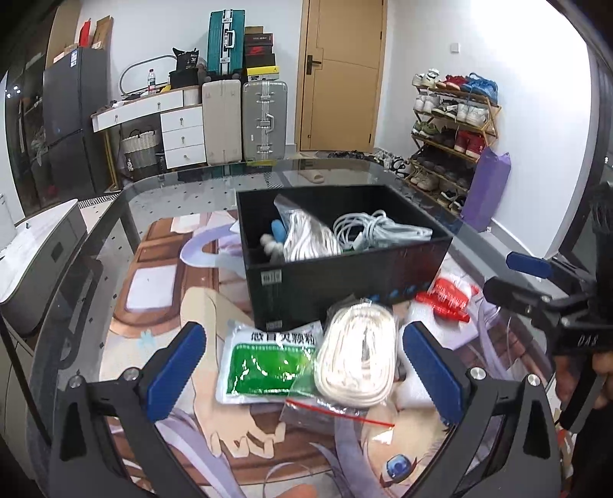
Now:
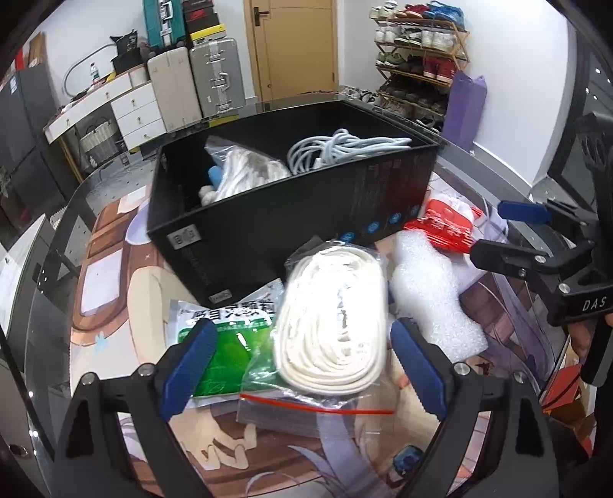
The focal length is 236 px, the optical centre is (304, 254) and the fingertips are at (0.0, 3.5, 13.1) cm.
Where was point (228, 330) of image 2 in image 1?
[280, 350]
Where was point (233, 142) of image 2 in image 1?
[295, 204]
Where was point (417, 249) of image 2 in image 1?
[424, 314]
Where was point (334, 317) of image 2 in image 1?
[361, 352]
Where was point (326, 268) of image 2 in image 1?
[358, 319]
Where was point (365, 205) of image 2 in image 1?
[391, 277]
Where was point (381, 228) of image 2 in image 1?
[399, 294]
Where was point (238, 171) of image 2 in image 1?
[306, 235]
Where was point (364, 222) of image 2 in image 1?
[388, 289]
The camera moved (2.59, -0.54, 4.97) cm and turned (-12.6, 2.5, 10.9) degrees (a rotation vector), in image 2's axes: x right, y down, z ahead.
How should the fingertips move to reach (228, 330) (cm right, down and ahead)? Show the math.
Same point in image 1: (280, 350)
Lens distortion: too large to triangulate
Depth ≈ 11.5 cm
Right of the camera ≈ -4.0 cm
Down from the camera ≈ 4.0 cm
From the fingertips = (right, down, depth) - fingertips = (-4.0, 4.0, 11.5) - (0.0, 3.5, 13.1) = (-4.0, 0.5, -1.6) cm
Between the fingers? maybe
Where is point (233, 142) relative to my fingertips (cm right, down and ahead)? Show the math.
Same point in image 1: (295, 204)
Lens distortion: too large to triangulate
Depth ≈ 17.8 cm
Right of the camera ≈ -6.1 cm
Down from the camera ≈ -9.5 cm
From the fingertips = (right, down, depth) - fingertips = (-6.1, -9.5, 17.8) - (0.0, 3.5, 13.1) = (-6.1, -13.0, 4.7) cm
Between the fingers? no
